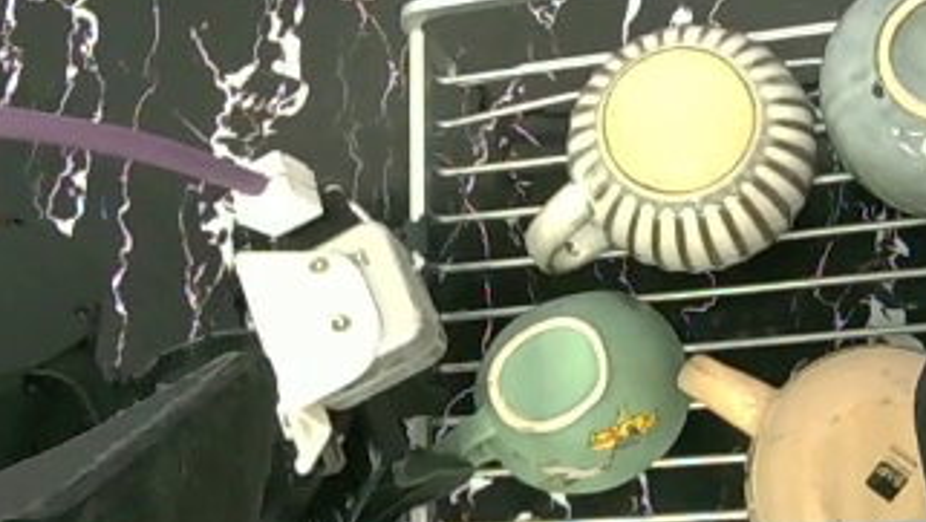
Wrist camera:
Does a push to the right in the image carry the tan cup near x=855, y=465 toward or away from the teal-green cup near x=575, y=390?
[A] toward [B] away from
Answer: B
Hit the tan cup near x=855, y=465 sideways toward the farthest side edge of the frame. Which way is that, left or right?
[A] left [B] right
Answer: A
